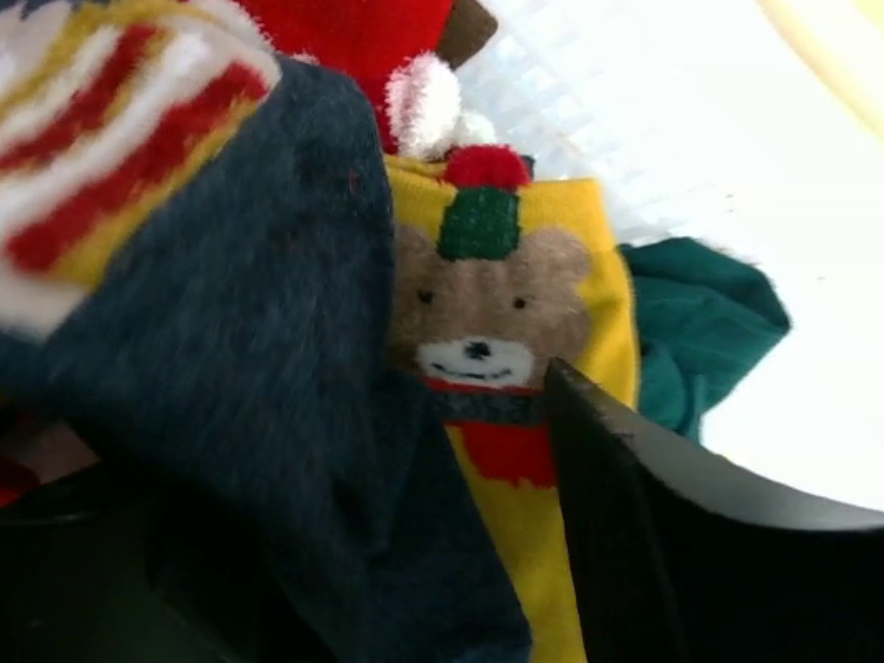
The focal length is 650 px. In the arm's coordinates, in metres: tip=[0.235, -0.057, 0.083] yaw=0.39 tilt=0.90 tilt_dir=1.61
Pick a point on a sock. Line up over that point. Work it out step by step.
Sock: at (511, 280)
Going straight down, the gripper lands at: (414, 374)
Gap right in the image ≈ 0.021 m
Gap up in the image ≈ 0.022 m
Image right, in the arm's axes = (cos(yaw), sin(yaw)) = (cos(0.39), sin(0.39)) = (0.925, 0.380)
Image up, in the arm's axes = (-sin(yaw), cos(yaw)) = (-0.380, 0.925)
Move = gap right × image right + gap up × image up = 0.021 × (0.925, 0.380) + 0.022 × (-0.380, 0.925) = (0.011, 0.028) m
Target = tip + move = (0.235, -0.057) + (0.011, 0.028) = (0.246, -0.029) m
Distance to move = √(0.011² + 0.028²) = 0.030 m
Lined up before the move (within 0.02 m)? 0.030 ≥ 0.02, so no
